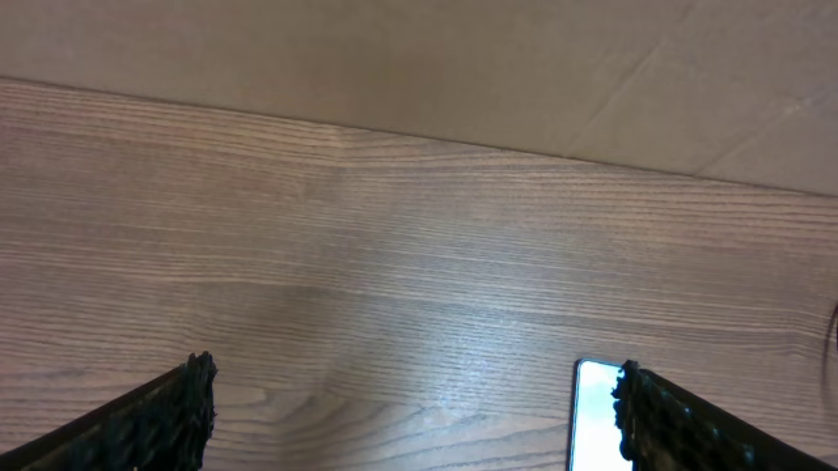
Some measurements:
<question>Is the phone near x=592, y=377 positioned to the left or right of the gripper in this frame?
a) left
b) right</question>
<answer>b</answer>
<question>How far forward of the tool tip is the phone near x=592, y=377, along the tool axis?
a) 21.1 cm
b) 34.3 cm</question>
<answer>a</answer>
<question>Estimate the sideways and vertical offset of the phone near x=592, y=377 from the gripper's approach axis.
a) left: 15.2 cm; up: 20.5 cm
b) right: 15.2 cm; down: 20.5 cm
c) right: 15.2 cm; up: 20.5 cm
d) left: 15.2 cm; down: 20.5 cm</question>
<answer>b</answer>
